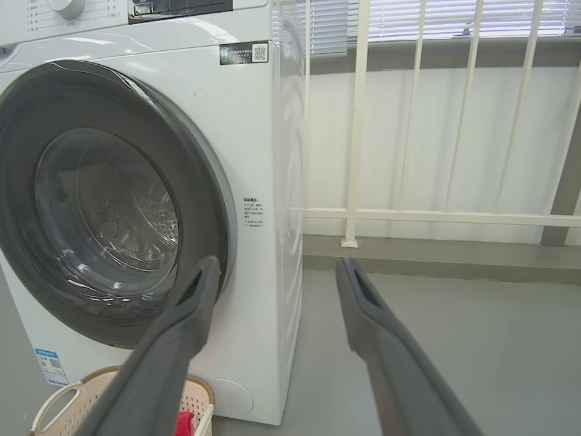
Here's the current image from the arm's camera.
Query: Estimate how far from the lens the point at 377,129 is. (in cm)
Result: It's 127.6 cm away.
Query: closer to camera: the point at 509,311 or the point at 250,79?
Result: The point at 250,79 is the nearer one.
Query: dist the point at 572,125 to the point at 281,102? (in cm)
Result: 127.8 cm
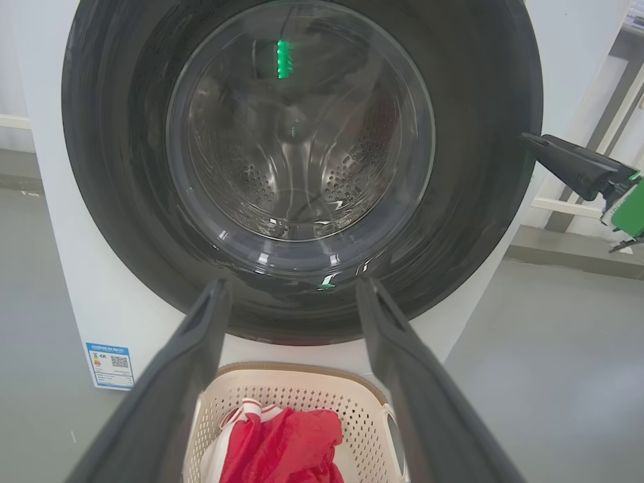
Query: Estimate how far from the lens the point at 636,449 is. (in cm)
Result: It's 67.0 cm away.
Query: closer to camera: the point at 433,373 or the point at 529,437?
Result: The point at 433,373 is the nearer one.
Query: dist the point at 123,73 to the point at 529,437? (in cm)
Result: 87.4 cm
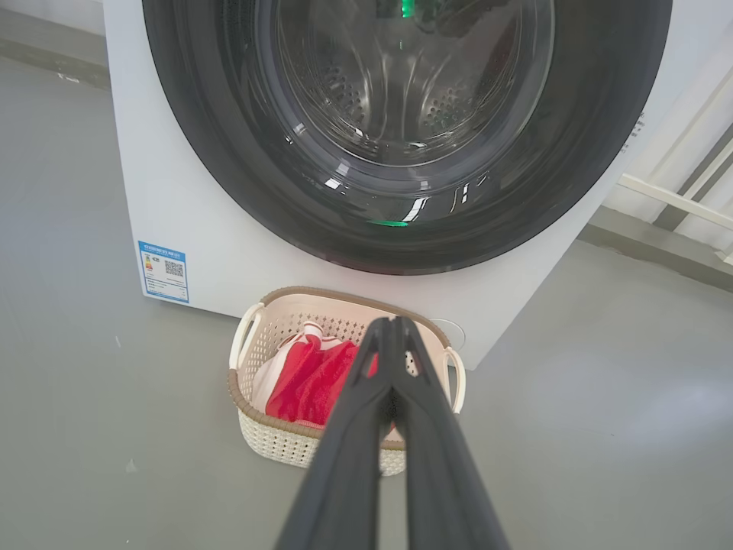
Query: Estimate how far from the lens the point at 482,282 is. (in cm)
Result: It's 54.0 cm away.
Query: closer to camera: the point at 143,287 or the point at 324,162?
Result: The point at 324,162 is the nearer one.
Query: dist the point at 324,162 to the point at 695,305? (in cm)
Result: 139.6 cm
